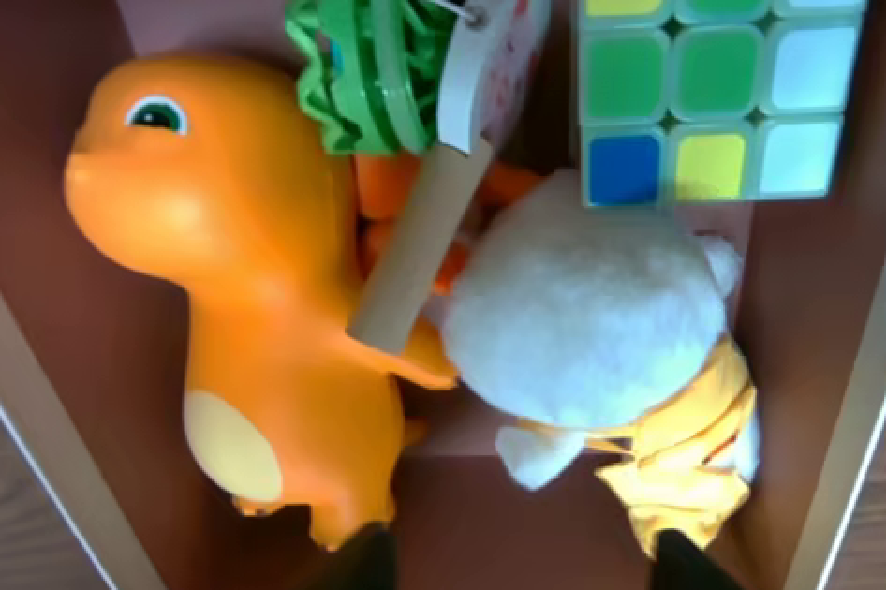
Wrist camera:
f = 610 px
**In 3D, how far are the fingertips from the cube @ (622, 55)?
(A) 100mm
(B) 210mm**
A

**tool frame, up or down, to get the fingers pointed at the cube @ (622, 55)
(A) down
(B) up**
B

